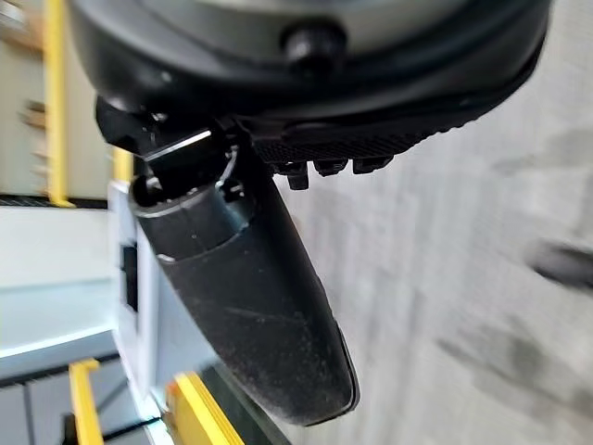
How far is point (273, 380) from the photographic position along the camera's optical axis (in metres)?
0.078

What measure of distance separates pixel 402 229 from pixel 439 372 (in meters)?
0.333

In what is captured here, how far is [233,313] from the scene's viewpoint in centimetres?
6.9

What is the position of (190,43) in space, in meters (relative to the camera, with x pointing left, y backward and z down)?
(0.016, -0.043, -0.028)

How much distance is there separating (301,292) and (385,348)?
0.756 m

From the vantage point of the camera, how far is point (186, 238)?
2.44 inches

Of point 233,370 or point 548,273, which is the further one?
point 548,273

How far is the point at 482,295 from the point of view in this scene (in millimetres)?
556

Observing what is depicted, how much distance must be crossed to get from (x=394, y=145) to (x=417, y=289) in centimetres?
67.0

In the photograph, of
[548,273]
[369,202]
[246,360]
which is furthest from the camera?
[369,202]

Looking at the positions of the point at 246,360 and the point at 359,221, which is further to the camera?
the point at 359,221

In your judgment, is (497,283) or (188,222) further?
(497,283)

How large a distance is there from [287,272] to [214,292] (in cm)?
1.8

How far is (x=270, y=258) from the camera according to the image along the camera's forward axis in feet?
0.215

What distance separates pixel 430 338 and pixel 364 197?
38.4cm

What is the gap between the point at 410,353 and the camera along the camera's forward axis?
677mm

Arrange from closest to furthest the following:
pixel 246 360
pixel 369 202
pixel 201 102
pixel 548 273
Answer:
pixel 201 102
pixel 246 360
pixel 548 273
pixel 369 202

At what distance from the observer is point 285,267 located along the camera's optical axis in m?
0.068

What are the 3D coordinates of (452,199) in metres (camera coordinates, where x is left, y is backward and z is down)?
(-0.341, -0.600, -0.063)

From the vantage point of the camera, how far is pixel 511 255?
51.7 centimetres

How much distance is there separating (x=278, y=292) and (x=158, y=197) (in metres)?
0.036

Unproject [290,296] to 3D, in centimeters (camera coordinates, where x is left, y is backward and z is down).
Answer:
(0.1, -6.8, 1.6)

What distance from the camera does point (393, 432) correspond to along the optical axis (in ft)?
2.326
